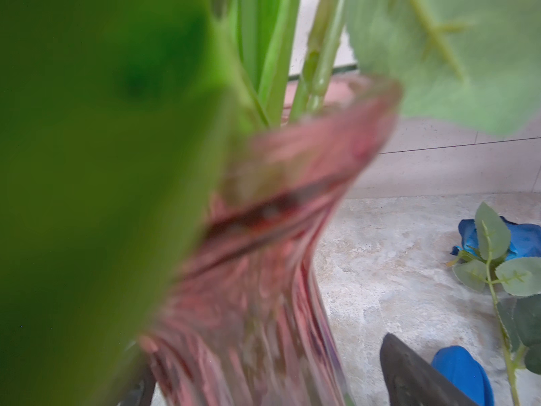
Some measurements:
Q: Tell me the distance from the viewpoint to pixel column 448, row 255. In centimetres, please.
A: 25.7 centimetres
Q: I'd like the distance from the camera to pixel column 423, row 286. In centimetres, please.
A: 23.1 centimetres
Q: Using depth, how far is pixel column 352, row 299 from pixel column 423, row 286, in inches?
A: 2.9 inches
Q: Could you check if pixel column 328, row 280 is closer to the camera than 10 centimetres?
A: no
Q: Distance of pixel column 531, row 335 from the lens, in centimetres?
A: 16.8 centimetres
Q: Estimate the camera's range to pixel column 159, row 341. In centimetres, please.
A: 6.7 centimetres
